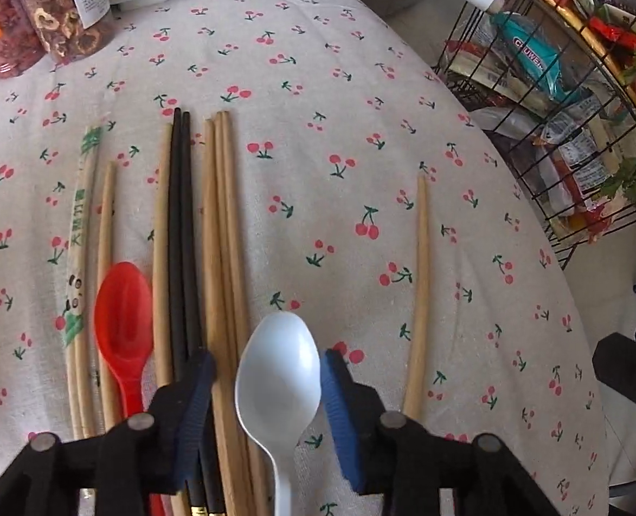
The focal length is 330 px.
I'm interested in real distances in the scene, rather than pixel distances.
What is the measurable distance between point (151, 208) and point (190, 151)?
0.04 meters

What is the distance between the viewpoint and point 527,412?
0.478ft

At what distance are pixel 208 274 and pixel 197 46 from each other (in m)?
0.16

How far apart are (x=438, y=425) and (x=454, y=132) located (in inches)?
6.98

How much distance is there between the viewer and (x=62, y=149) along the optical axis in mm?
138

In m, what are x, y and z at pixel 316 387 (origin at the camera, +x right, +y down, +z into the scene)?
(0.001, 0.048, 0.118)

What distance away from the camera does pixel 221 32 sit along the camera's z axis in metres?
0.19

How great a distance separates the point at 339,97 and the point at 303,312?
0.431ft

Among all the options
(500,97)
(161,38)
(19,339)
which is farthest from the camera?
(500,97)

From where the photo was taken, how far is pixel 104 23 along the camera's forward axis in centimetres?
15.4

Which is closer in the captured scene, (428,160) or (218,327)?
(218,327)

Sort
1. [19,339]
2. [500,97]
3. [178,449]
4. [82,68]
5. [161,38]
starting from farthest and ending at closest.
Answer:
[500,97] → [161,38] → [82,68] → [19,339] → [178,449]

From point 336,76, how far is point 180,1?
15.2cm

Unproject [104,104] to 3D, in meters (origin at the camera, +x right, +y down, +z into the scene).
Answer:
(-0.121, -0.094, 0.152)

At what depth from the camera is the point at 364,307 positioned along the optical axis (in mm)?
148

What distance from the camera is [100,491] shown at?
0.144ft

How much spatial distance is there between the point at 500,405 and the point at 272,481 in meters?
0.12

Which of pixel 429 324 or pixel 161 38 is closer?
pixel 429 324

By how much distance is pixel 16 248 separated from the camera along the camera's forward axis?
116mm

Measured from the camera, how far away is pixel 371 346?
0.14m

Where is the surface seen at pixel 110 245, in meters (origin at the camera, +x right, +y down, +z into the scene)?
(-0.093, -0.007, 0.130)

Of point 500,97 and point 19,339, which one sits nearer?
point 19,339

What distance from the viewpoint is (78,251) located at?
0.398ft
